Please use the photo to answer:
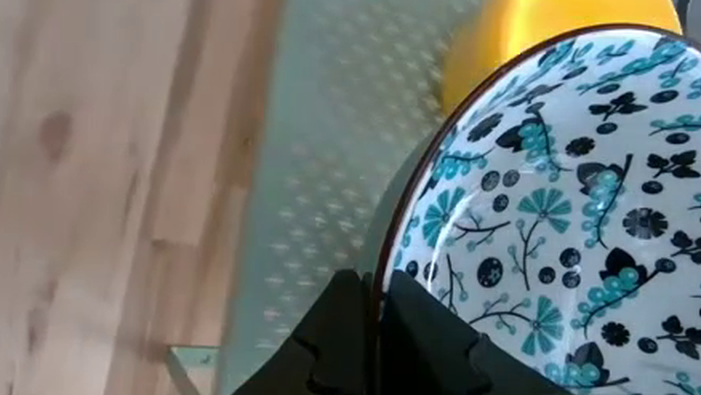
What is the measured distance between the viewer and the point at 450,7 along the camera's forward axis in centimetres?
28.8

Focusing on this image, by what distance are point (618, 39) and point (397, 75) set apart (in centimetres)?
16.1

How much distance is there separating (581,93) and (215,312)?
0.316 m

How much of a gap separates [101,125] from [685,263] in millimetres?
335

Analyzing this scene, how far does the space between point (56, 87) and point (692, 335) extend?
0.360 m

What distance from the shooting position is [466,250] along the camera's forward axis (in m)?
0.154

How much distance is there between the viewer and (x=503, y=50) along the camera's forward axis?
24.0 cm

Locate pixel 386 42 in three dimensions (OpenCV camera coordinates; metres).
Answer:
(0.018, -0.080, 0.271)

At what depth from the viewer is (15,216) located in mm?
322

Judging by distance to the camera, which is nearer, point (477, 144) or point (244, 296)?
point (477, 144)

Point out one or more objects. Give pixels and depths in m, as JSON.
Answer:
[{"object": "patterned bowl", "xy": [586, 226], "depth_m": 0.163}]

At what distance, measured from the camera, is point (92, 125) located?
342mm

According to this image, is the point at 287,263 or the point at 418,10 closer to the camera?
the point at 287,263

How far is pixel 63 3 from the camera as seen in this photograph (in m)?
0.332

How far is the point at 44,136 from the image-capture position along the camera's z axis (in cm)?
32.9

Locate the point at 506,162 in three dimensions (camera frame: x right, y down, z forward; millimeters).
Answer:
(45, -10, 152)

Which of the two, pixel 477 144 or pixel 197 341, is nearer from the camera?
pixel 477 144

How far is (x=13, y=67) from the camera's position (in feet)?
1.048
